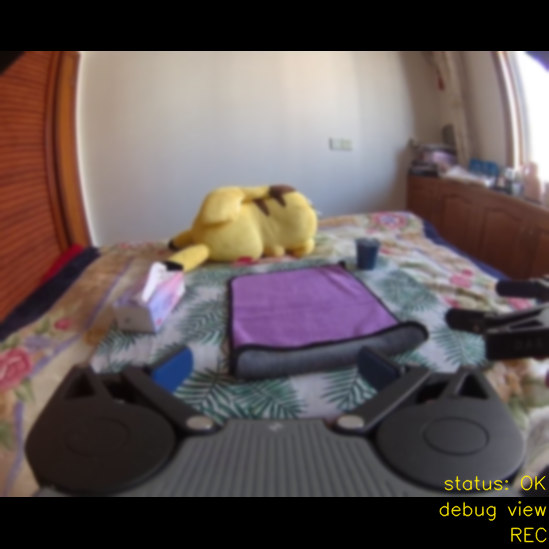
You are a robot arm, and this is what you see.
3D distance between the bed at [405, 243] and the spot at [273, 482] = 963 millimetres.
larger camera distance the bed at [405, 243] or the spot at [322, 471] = The bed at [405, 243].
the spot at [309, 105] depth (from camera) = 1430 millimetres.
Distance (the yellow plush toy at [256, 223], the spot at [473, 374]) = 720 millimetres.
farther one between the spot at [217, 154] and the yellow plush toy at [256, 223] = The spot at [217, 154].
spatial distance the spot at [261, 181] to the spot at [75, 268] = 1325 millimetres.
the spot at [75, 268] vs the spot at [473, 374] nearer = The spot at [473, 374].
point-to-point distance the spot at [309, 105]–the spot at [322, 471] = 1919 millimetres.
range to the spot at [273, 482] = 41 millimetres.
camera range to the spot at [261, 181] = 1643 millimetres.
